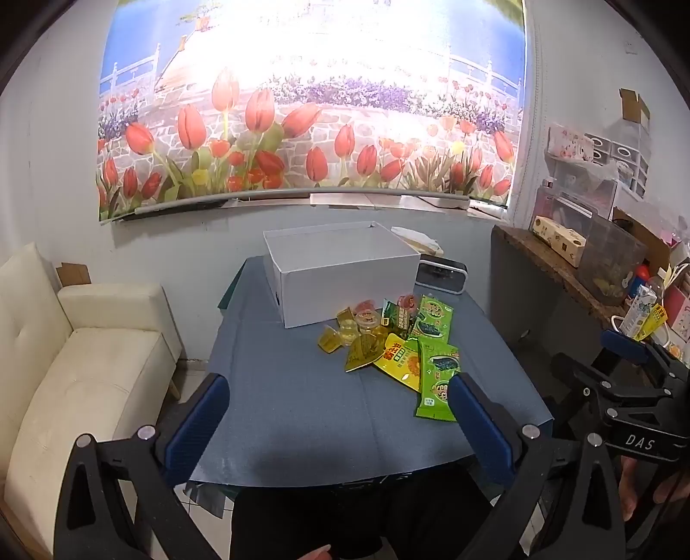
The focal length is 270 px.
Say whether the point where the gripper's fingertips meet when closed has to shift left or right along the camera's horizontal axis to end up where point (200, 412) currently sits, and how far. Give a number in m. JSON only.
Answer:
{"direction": "left", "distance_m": 0.050}

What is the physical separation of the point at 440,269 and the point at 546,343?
3.911 feet

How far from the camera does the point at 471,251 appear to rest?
896 millimetres

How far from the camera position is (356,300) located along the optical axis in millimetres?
516

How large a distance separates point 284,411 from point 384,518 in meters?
0.258

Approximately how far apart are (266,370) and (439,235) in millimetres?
722

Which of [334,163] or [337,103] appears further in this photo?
[334,163]

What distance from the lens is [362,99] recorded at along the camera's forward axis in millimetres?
572

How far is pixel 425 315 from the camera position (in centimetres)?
48.6

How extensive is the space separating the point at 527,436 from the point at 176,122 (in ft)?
2.785

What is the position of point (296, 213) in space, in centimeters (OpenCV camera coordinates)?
(-13.1, -25.6, 76.0)

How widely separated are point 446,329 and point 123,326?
1.095 metres

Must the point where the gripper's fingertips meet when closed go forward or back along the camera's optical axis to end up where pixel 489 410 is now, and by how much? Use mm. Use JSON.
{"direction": "back", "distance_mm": 52}

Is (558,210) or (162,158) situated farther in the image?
(558,210)

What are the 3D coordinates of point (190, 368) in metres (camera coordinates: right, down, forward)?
(-0.701, 0.327, 1.069)

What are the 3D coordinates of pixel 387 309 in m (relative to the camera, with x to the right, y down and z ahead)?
(0.085, 0.021, 0.482)

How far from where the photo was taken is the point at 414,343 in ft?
1.457

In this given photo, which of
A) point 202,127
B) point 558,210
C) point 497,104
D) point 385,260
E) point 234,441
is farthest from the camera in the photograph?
point 558,210

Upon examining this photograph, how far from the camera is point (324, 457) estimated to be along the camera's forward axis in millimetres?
294

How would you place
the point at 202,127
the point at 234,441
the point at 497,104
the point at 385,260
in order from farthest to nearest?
the point at 497,104 → the point at 202,127 → the point at 385,260 → the point at 234,441

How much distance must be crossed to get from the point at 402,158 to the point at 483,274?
1.881 feet

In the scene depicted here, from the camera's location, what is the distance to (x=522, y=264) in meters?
0.957

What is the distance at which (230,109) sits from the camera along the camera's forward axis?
1.715ft

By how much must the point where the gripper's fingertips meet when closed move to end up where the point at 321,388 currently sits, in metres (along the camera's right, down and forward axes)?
(-0.029, 0.102, 0.254)

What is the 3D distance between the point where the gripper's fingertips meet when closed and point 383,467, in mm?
243

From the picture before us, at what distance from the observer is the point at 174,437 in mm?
62

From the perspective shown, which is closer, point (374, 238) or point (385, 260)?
point (385, 260)
